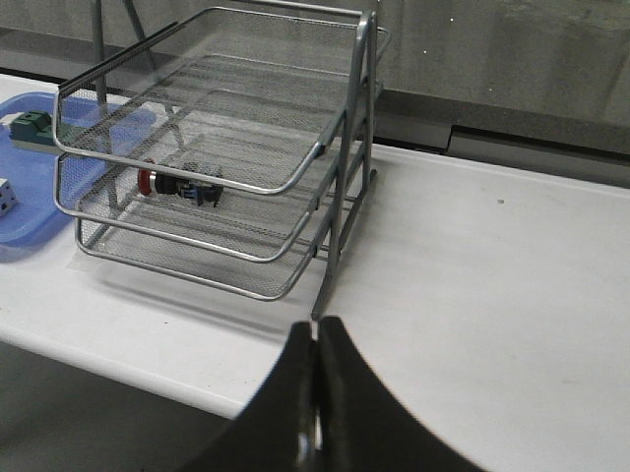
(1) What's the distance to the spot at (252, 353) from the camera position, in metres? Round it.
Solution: 0.47
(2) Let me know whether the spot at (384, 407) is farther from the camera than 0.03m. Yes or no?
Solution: yes
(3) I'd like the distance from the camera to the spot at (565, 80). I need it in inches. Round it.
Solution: 28
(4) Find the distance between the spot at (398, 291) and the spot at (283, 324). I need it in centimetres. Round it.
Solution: 13
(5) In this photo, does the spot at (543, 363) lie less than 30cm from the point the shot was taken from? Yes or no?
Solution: no
